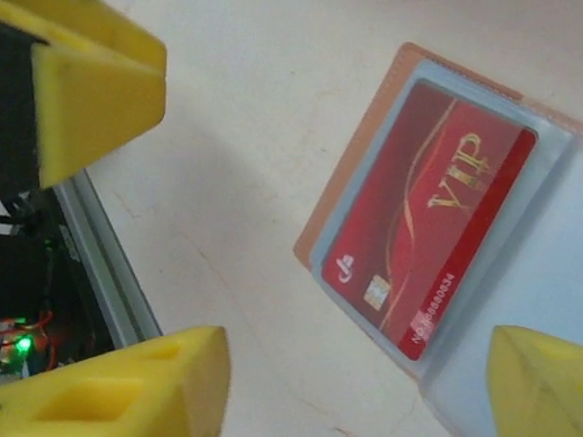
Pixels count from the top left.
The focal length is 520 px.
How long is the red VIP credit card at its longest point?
8.5 centimeters

